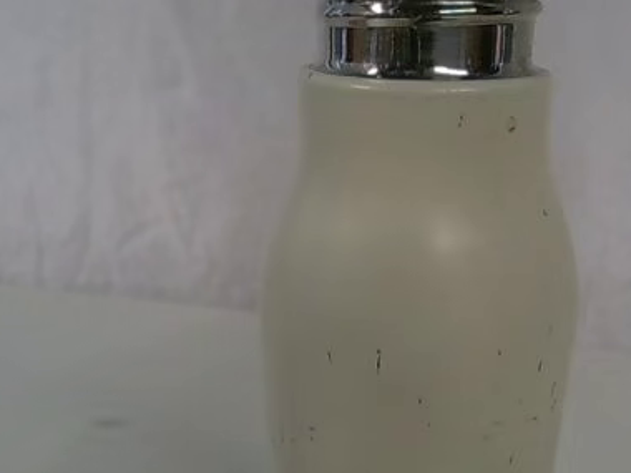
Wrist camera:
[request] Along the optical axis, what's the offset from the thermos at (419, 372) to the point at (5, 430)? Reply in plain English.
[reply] In this image, the point at (5, 430) is behind the thermos at (419, 372) by roughly 10 in.
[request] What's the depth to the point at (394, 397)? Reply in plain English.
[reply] The camera sees the point at (394, 397) at a depth of 4 in.
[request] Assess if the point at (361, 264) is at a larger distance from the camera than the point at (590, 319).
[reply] no
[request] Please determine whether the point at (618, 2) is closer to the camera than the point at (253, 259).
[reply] yes
